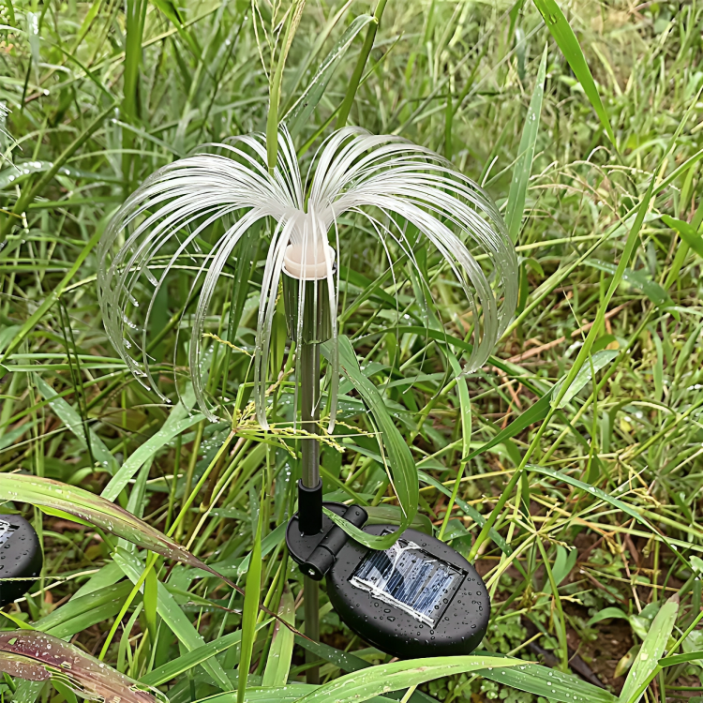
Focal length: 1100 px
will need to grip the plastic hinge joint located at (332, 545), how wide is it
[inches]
0.5 inches
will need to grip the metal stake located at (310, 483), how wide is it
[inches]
0.3 inches
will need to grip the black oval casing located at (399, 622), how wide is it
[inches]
2.7 inches
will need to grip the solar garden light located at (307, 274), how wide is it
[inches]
7.3 inches
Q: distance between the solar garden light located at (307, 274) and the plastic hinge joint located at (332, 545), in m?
0.167 metres
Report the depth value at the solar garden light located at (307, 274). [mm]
498 millimetres
